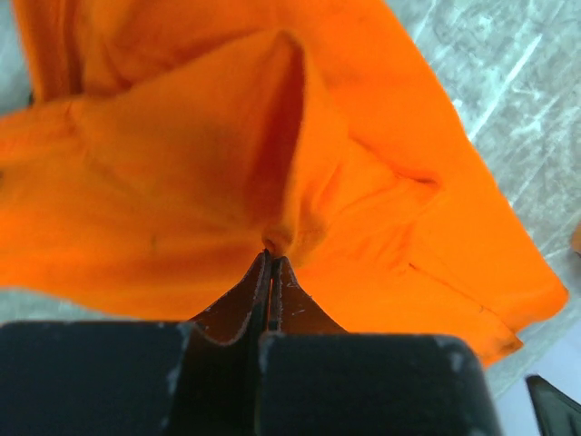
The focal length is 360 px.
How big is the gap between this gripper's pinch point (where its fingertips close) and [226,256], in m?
0.04

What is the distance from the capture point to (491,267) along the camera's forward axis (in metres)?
0.35

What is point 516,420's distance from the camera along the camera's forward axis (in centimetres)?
70.1

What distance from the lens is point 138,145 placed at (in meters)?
0.13

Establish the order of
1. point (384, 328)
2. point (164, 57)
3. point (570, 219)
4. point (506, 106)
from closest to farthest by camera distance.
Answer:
1. point (164, 57)
2. point (506, 106)
3. point (384, 328)
4. point (570, 219)

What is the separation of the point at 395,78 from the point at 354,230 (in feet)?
0.28

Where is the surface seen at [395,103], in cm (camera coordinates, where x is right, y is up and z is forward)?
(5.6, 6.1, 18.5)

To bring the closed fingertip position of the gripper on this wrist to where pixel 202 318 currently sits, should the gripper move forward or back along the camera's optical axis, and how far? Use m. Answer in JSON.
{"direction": "back", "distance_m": 0.068}

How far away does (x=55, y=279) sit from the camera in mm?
155

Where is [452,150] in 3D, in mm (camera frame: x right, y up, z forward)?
(103, 44, 222)

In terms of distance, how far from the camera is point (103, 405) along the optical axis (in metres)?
0.03

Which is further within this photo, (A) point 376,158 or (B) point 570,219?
(B) point 570,219

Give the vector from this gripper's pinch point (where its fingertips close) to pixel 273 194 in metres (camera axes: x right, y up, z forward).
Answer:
(-0.001, 0.030, 0.019)

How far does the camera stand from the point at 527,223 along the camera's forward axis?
35.0 centimetres

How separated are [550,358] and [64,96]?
87.6 centimetres

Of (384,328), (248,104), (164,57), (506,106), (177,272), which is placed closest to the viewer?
(164,57)

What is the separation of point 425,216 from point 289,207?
0.12 metres

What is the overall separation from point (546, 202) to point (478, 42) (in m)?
0.22

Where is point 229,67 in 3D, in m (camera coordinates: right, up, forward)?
(-0.023, 0.059, 0.136)

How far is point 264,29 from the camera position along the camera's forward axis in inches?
5.42

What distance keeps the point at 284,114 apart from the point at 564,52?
0.713 ft

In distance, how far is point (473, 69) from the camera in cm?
21.0

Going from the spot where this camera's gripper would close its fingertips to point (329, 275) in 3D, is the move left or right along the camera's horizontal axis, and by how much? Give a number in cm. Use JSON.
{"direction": "right", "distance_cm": 3.1}

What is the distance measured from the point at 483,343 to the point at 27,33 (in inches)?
19.82

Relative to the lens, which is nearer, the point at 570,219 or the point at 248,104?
the point at 248,104

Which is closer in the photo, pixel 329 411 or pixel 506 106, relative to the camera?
pixel 329 411

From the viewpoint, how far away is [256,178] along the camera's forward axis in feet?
0.54
